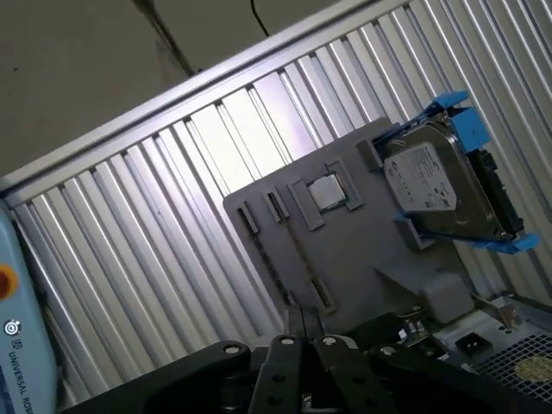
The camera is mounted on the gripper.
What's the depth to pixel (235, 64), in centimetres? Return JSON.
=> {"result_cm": 37.5}
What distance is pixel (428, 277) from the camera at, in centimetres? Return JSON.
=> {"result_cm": 26.5}
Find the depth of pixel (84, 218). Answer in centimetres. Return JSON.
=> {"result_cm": 37.9}
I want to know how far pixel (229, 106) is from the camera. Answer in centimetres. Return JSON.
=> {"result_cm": 37.9}
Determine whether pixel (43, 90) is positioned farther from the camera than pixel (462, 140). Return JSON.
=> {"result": true}
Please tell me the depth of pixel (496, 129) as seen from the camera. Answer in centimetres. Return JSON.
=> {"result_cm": 38.4}
